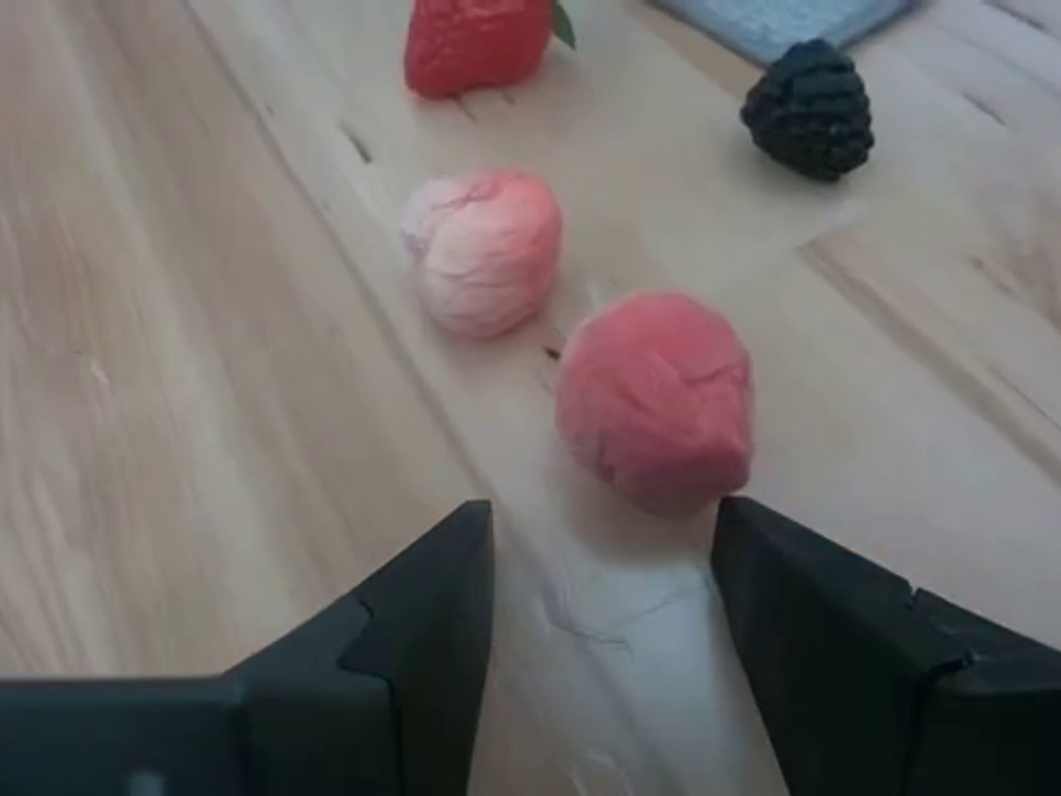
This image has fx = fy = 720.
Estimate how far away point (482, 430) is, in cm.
12.5
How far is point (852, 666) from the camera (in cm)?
6.9
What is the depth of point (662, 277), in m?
0.141
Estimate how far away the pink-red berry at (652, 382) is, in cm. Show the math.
Real span ≈ 3.2 cm
Edge pixels: (650, 292), (656, 511)
Apparent span = √((656 − 650)² + (511 − 292)²) = 219 px
Depth = focal length × real span / apparent span = 720 × 3.2 / 219 = 10.5 cm
